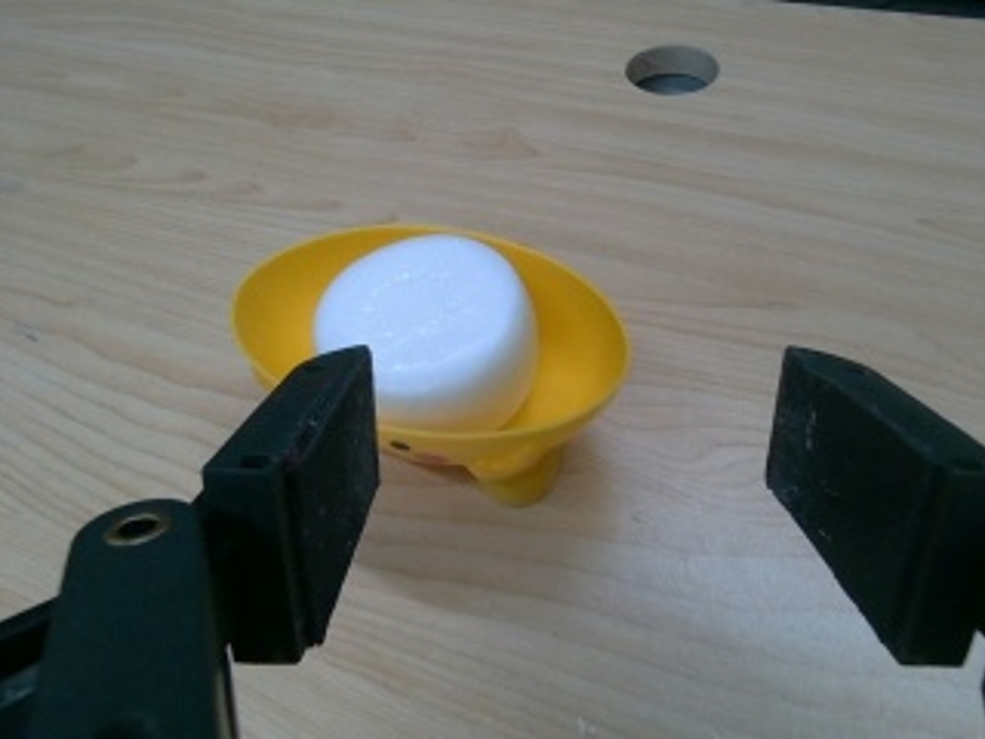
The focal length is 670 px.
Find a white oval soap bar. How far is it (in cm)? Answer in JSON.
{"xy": [426, 300], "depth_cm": 19.4}
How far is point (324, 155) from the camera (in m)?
0.350
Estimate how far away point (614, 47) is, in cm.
38.2
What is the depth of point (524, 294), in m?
0.197
